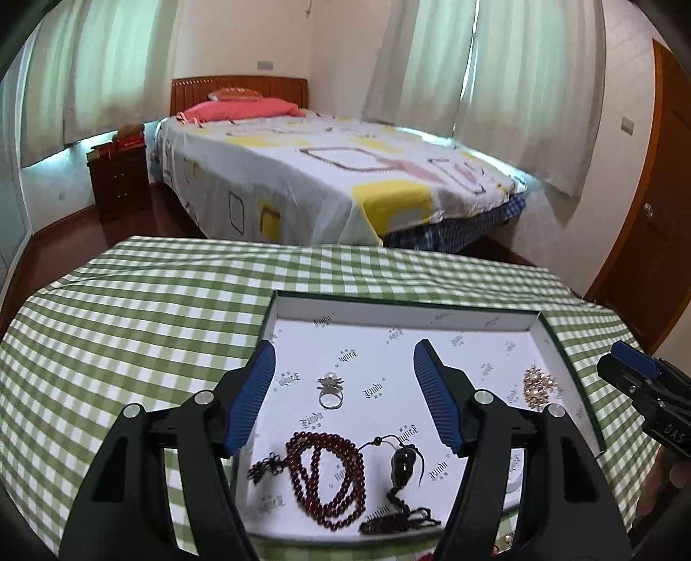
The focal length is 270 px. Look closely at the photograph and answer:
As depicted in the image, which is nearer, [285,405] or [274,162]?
[285,405]

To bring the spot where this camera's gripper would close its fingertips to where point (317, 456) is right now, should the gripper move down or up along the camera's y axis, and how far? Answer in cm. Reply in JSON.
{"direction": "down", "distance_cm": 9.4}

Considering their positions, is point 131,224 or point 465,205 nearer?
point 465,205

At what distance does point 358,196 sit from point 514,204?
1205 mm

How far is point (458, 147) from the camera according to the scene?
1472mm

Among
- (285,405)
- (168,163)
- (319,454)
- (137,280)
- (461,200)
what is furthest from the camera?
(168,163)

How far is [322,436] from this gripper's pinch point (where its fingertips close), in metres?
0.089

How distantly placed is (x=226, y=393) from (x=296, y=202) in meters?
0.452

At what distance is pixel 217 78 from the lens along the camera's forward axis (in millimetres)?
1558

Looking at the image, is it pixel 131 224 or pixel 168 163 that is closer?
pixel 168 163

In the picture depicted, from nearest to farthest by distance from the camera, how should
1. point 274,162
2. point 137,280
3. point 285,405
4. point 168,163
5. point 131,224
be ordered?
1. point 285,405
2. point 137,280
3. point 274,162
4. point 168,163
5. point 131,224

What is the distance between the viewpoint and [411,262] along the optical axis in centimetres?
42.1

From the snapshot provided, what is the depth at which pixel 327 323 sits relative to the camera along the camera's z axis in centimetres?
27.0

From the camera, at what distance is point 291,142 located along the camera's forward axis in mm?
689

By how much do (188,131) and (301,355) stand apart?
52.38 inches

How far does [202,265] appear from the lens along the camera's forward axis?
310 mm

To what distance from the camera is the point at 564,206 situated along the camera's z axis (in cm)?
114.5

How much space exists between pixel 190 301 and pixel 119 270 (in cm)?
17.6

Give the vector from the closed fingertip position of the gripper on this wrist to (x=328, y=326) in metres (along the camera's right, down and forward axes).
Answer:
(-0.018, 0.013, 0.136)

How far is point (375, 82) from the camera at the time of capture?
164.1 cm

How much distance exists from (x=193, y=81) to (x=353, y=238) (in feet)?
7.219

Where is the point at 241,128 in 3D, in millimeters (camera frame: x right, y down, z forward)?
(-483, -697, 1027)

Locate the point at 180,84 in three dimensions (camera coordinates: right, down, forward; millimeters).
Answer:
(-1302, -1528, 1361)

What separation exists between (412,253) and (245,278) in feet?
0.918

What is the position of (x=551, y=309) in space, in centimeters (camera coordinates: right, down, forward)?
(33.6, 5.0, 33.6)

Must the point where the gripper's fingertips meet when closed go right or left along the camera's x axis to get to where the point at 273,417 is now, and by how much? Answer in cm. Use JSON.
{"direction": "left", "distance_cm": 5.6}

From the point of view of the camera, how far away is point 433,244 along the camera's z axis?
58.7cm
